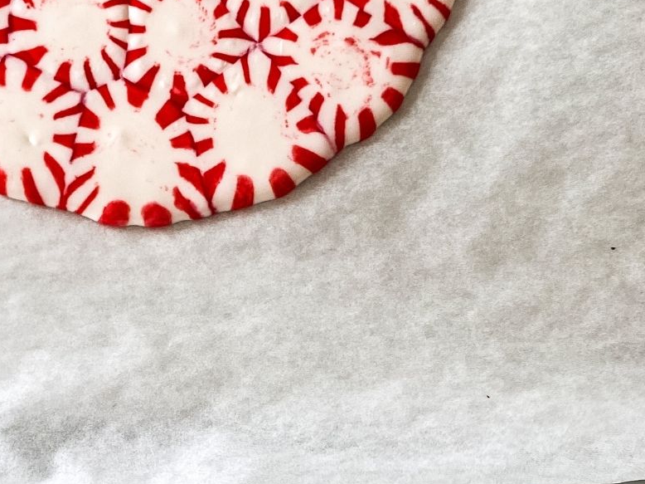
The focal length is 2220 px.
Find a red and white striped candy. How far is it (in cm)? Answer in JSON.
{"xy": [254, 133], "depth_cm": 47.8}
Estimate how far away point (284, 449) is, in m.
0.479
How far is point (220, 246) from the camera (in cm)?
48.2
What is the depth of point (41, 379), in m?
0.480
